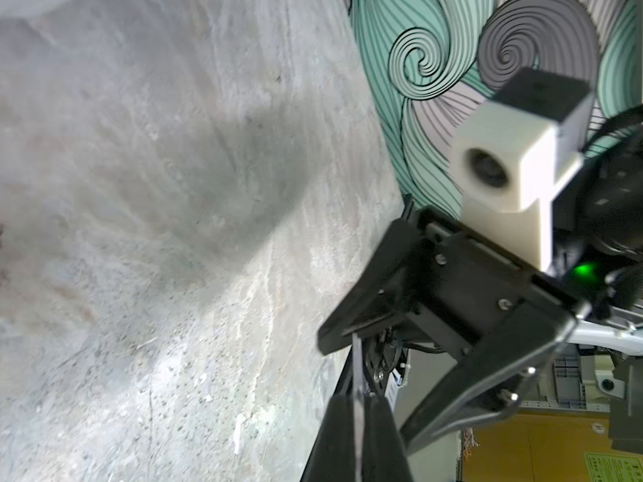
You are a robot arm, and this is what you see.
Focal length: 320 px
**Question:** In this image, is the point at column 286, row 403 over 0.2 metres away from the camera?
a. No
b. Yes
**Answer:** b. Yes

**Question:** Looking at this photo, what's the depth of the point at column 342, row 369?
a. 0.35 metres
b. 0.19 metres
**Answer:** a. 0.35 metres

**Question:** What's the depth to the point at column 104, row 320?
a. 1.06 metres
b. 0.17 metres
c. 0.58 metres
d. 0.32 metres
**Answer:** b. 0.17 metres

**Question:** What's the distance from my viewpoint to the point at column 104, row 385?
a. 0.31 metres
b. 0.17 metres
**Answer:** b. 0.17 metres

